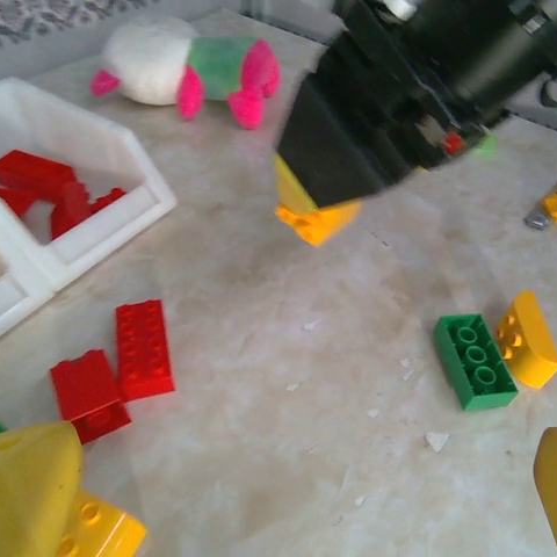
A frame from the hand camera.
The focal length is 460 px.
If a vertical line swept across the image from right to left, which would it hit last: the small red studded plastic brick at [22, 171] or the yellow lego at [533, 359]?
The small red studded plastic brick
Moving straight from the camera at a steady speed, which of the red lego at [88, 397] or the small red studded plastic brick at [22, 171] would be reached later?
The small red studded plastic brick
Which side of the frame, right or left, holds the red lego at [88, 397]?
Left
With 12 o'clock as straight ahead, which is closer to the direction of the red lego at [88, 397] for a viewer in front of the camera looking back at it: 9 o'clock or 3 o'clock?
3 o'clock
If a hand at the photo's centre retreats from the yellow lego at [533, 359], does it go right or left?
Left
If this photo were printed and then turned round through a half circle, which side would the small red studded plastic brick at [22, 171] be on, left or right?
Right
